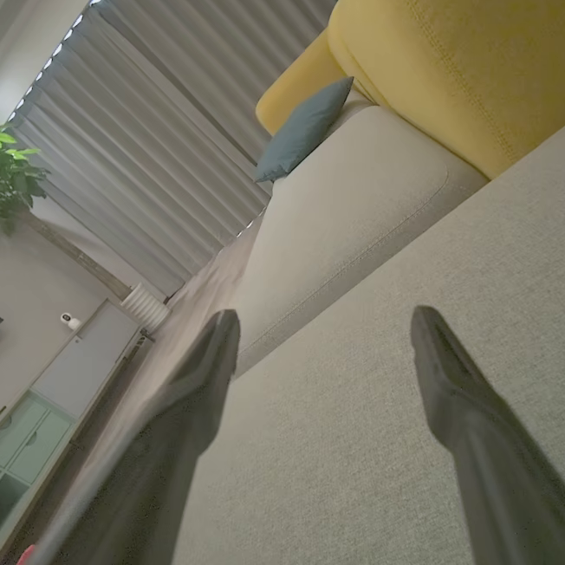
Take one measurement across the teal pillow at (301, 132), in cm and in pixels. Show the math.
Real span: about 51.5 cm
Endpoints: (265, 180), (343, 79)
Apparent span = sqrt((343 - 265)^2 + (180 - 79)^2) = 128 px
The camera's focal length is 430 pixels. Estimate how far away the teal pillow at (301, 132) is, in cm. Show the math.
Distance from the camera = focal length * real span / apparent span = 430 * 51.5 / 128 = 173.0 cm
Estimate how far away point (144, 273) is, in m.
4.326
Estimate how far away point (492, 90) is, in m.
0.505
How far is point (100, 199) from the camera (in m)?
3.974
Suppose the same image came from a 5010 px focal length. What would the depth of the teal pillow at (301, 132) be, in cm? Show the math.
Distance from the camera = focal length * real span / apparent span = 5010 * 51.5 / 128 = 2015.7 cm
